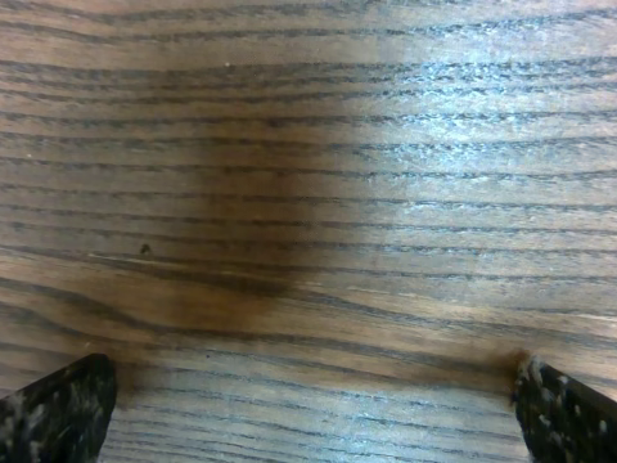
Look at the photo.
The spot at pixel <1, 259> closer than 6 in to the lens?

yes

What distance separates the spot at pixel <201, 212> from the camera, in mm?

87

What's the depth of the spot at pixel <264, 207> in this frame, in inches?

3.4

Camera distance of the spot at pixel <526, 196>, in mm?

84

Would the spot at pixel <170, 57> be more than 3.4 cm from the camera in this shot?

yes

